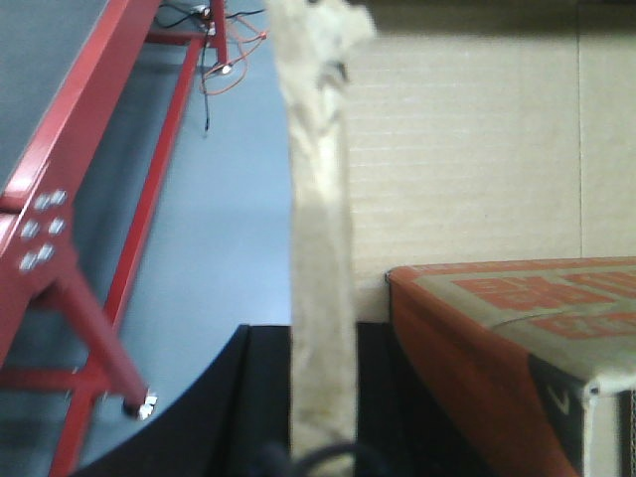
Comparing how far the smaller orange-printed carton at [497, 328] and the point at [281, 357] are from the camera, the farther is the smaller orange-printed carton at [497, 328].
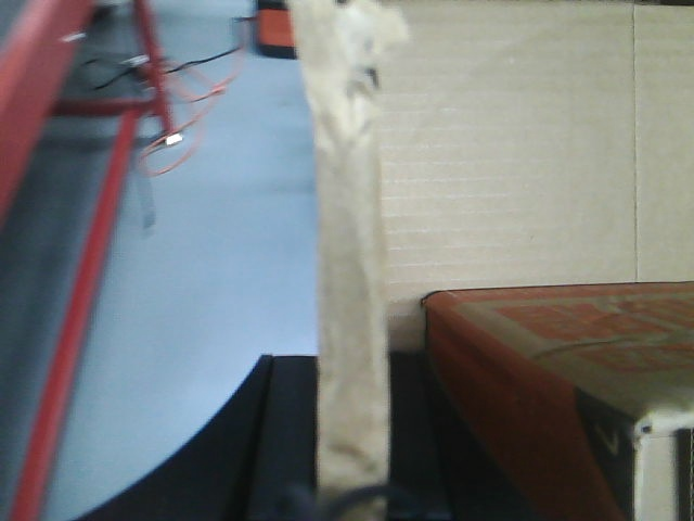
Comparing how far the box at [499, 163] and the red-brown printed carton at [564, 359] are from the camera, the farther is the box.
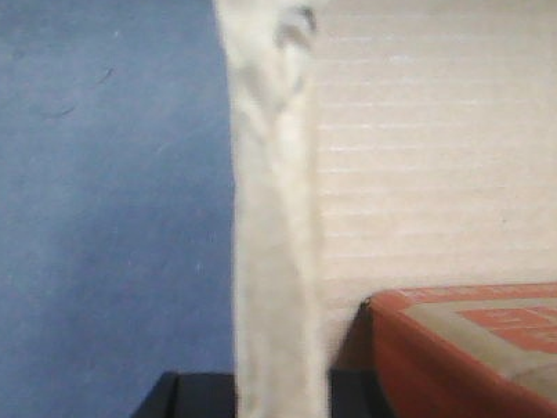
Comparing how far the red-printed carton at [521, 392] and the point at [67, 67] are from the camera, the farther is the point at [67, 67].
